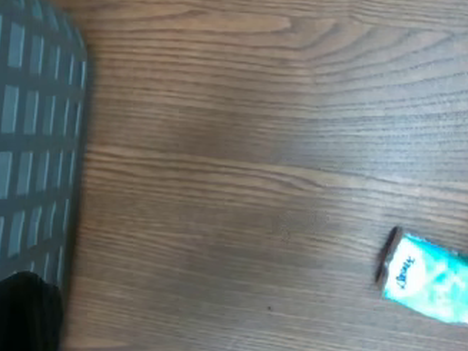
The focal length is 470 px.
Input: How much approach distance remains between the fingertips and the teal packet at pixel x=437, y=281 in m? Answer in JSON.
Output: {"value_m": 0.191}
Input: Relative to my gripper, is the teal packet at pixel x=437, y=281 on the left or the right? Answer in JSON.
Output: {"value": "right"}
